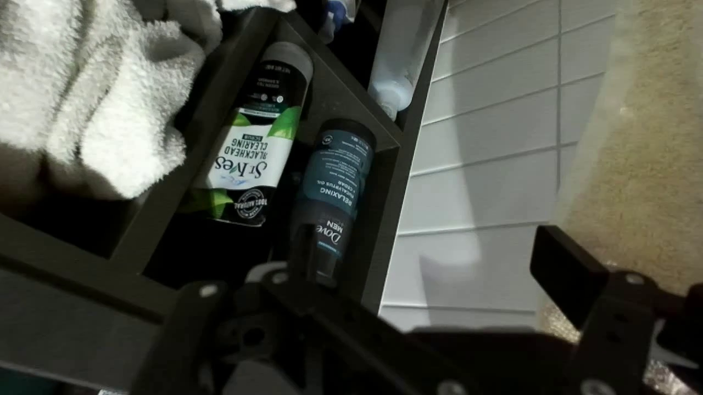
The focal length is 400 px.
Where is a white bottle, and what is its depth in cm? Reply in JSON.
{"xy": [411, 15], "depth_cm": 47.9}
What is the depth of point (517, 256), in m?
0.311
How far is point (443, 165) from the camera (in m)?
0.412
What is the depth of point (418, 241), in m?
0.382
